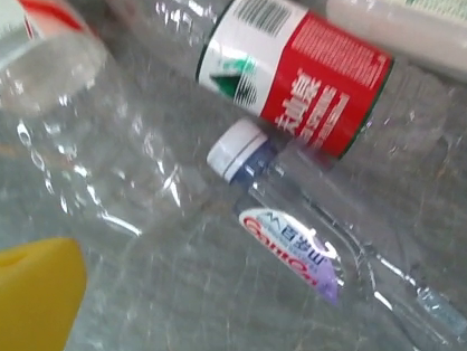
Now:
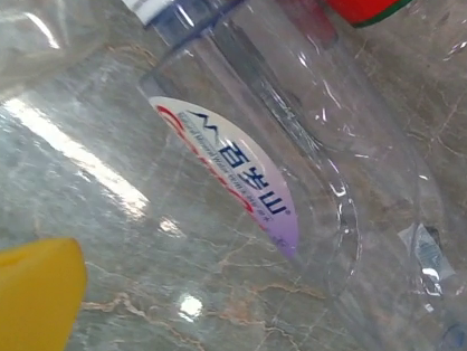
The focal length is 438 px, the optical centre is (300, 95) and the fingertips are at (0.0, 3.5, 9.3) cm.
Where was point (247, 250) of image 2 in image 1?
[313, 334]
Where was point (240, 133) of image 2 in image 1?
[291, 218]
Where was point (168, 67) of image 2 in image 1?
[247, 194]
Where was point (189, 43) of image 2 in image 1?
[255, 181]
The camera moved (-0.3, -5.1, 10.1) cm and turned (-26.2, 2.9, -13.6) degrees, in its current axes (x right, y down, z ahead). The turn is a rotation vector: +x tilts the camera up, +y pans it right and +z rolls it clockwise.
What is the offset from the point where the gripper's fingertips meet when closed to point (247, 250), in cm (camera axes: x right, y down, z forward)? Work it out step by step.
Match in image 1: (313, 334)
Lens distortion: small
With the camera's turn undone = (313, 334) rotated by (26.2, -2.9, 13.6) degrees = (263, 110)
Shift in y = 110 - 250 = -140 px
Pixels from centre = 110 - 95 = 15 px
Depth = (focal length * move down - pixels from centre * move ahead) / shift = (438 * (-5.1) - 15 * 10.1) / (-140) = (-2233.8 - 151.5) / (-140) = -2385.3 / (-140) = 17.0 cm
Right of the camera = (x - centre x) * depth / focal length = (247 - 300) * 17.0 / 438 = -2.1 cm
Down from the camera = (y - centre y) * depth / focal length = (250 - 95) * 17.0 / 438 = 6.0 cm
Offset = (right, down, depth) - fingertips = (-2.1, 6.0, 17.0) - (0.0, 3.5, 9.3) = (-2.1, 2.5, 7.7) cm
If I closed now, would that point be between the fingertips? no
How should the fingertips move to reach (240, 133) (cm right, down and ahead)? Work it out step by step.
Match in image 1: (291, 218)
Lens distortion: small
With the camera's turn undone = (291, 218) rotated by (26.2, -2.9, 13.6) degrees = (265, 7)
Shift in y = 7 - 133 = -126 px
Pixels from centre = 7 - 95 = -88 px
Depth = (focal length * move down - pixels from centre * move ahead) / shift = (438 * (-5.1) - (-88) * 10.1) / (-126) = (-2233.8 - (-888.8)) / (-126) = -1345 / (-126) = 10.7 cm
Right of the camera = (x - centre x) * depth / focal length = (240 - 300) * 10.7 / 438 = -1.5 cm
Down from the camera = (y - centre y) * depth / focal length = (133 - 95) * 10.7 / 438 = 0.9 cm
Offset = (right, down, depth) - fingertips = (-1.5, 0.9, 10.7) - (0.0, 3.5, 9.3) = (-1.5, -2.6, 1.4) cm
If I closed now, would that point be between the fingertips? no
